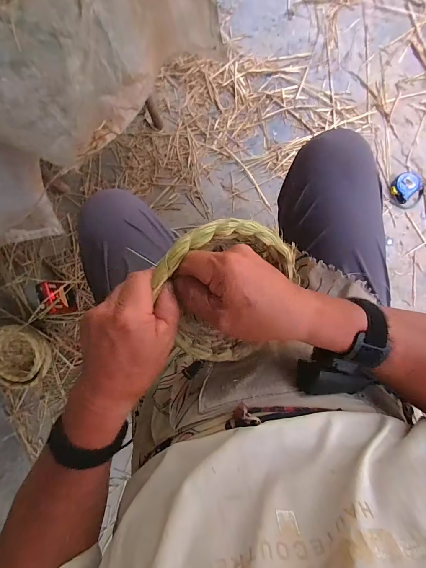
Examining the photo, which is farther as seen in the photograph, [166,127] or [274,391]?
[166,127]

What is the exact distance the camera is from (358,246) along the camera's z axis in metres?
0.420

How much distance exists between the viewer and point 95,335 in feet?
0.861

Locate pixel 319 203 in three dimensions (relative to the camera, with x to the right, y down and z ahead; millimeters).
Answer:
(150, -112, 428)

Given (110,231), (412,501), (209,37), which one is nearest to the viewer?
(412,501)

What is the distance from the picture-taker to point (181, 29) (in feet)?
2.127

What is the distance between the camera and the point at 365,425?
27.4 centimetres

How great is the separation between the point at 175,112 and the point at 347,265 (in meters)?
0.767

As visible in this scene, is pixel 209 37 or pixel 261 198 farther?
pixel 261 198

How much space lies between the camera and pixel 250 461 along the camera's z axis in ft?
0.833

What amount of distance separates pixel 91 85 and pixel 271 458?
659 millimetres

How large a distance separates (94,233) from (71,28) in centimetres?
31.6

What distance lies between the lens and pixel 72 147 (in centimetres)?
58.6

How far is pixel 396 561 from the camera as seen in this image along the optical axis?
7.04 inches

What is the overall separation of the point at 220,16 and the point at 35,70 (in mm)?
733

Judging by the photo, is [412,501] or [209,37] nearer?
[412,501]

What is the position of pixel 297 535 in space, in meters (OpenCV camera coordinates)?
(0.061, 0.181, 0.211)

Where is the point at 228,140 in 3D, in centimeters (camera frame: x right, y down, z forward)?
(4.7, -43.2, 92.4)

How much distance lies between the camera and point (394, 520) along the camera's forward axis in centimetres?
20.1

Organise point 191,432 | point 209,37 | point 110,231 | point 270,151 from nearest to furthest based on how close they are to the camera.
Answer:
1. point 191,432
2. point 110,231
3. point 209,37
4. point 270,151

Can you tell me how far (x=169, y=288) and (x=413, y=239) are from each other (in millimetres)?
889

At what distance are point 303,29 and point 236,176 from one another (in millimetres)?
480

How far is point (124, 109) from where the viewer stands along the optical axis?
621 mm
